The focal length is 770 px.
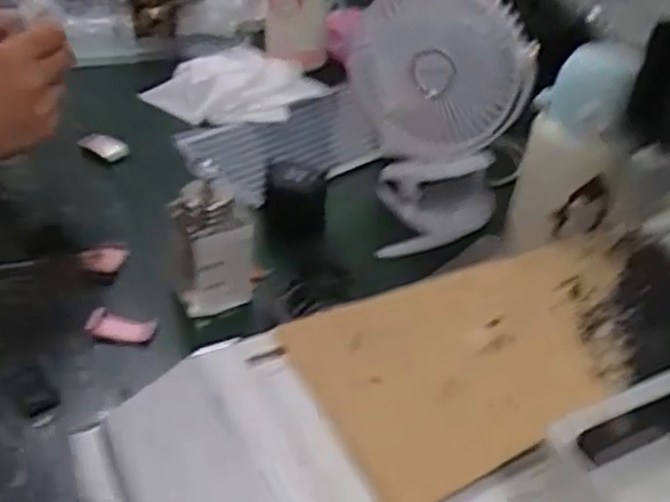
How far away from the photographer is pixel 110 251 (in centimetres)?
63.8

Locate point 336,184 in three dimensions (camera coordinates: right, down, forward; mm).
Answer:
(1, -66, 772)

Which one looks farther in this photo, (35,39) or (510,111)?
(510,111)

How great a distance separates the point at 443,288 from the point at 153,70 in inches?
25.50

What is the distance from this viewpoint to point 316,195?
684mm

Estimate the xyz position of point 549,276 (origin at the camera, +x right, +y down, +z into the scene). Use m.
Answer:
(0.116, 0.014, 0.414)

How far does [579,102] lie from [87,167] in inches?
18.08

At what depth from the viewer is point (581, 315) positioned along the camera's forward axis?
393mm

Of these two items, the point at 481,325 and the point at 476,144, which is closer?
the point at 481,325

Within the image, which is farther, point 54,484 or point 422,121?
point 422,121

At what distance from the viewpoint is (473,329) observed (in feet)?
1.238

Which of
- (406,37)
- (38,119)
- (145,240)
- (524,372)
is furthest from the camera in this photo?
(406,37)

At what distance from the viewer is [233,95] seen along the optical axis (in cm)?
85.6

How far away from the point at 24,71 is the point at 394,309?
355 mm

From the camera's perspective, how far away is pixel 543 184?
2.097 feet

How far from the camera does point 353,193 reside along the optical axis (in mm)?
776

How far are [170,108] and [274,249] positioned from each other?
0.273 metres

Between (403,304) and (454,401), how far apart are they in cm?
6.6

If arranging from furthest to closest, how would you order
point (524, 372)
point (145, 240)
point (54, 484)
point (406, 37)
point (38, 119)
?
point (406, 37) → point (145, 240) → point (38, 119) → point (54, 484) → point (524, 372)

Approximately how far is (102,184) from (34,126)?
17.2 cm

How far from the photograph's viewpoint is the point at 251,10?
1.042m

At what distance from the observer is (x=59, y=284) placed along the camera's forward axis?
2.042 feet

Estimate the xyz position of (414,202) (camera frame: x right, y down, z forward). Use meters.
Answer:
(0.074, -0.045, 0.712)
